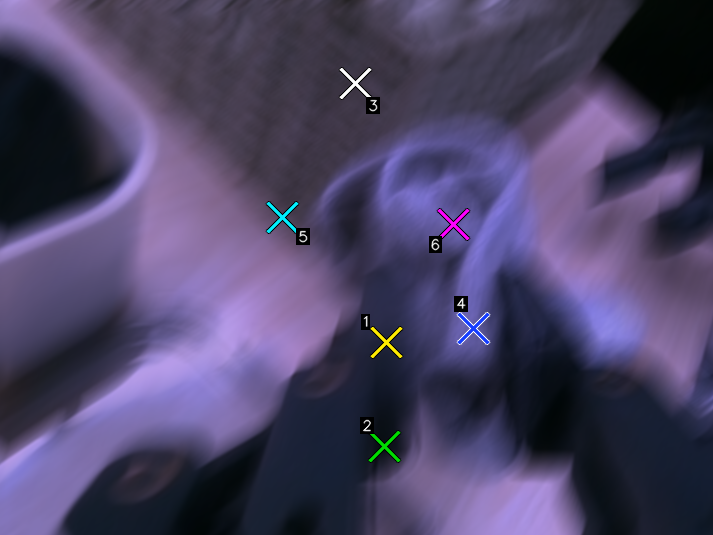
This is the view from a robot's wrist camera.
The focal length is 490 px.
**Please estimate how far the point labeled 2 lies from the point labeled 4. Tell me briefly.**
I'd say 2.3 centimetres.

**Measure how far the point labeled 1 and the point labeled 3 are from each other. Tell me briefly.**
Estimated: 12.1 centimetres.

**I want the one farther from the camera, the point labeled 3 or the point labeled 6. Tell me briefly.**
My answer is the point labeled 3.

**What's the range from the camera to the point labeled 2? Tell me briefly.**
Close to 7.6 centimetres.

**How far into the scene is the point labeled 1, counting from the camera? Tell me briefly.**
It's 7.3 centimetres away.

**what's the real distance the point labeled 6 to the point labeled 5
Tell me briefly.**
Somewhere around 16.0 centimetres.

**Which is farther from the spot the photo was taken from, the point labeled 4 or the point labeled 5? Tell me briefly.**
The point labeled 5, I'd say.

